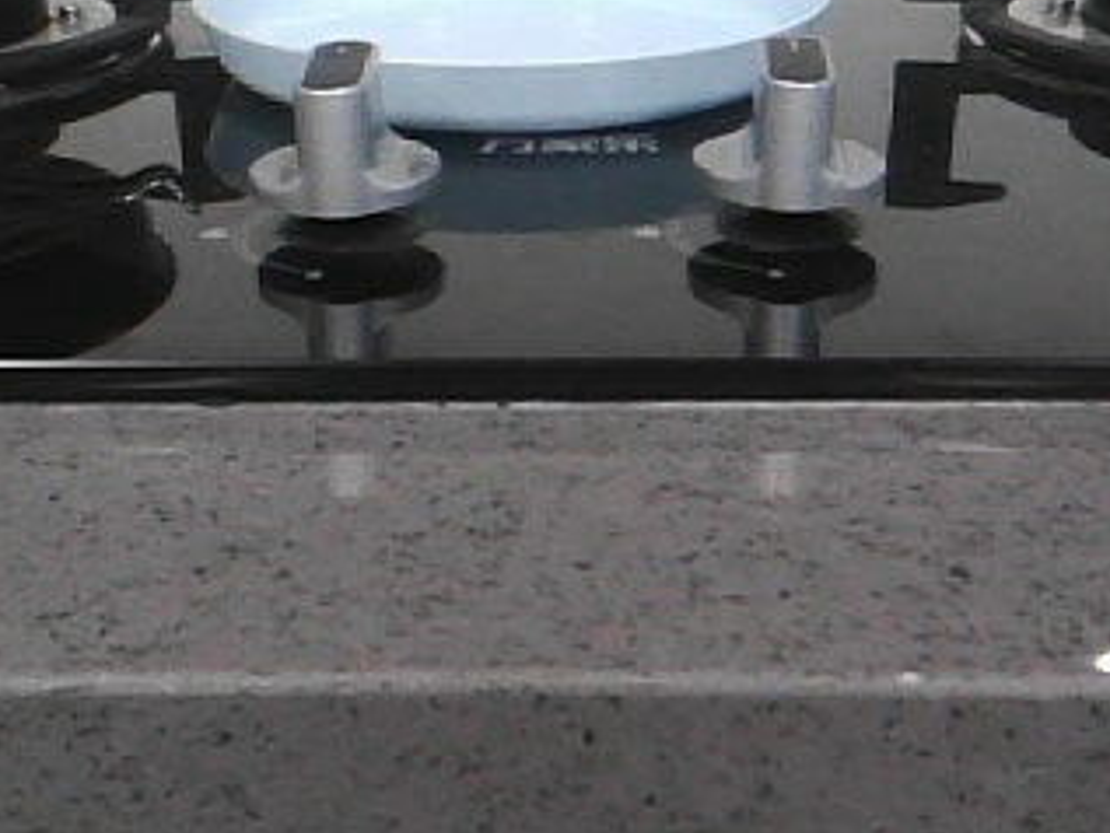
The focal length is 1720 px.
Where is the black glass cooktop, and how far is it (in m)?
(544, 267), 0.852 m
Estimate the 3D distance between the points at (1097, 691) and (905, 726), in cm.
2.6
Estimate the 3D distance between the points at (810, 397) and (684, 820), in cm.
9.5
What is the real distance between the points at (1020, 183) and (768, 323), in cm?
51.0
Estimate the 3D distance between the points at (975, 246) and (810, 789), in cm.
63.6
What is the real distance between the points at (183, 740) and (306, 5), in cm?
36.2
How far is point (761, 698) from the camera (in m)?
0.233
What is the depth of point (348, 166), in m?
0.348
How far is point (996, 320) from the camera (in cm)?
84.9
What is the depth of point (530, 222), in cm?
43.7
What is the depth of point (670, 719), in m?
0.234
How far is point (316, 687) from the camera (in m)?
0.234
